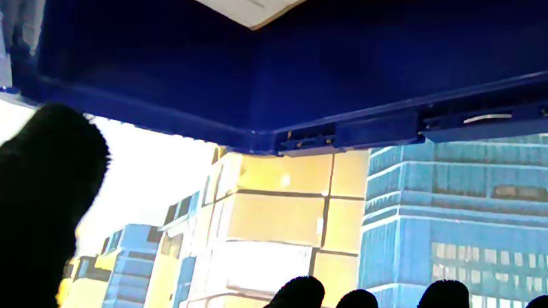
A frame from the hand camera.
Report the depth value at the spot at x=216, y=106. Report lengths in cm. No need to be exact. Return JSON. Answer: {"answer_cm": 30}
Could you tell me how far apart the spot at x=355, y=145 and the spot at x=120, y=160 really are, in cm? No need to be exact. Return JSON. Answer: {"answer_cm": 27}
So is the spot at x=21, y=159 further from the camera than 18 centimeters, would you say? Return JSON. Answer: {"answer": false}
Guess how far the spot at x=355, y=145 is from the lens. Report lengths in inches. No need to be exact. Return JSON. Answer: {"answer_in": 9}
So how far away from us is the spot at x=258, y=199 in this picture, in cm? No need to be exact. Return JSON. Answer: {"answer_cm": 32}
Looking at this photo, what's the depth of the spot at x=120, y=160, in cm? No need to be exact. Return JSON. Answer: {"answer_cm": 41}
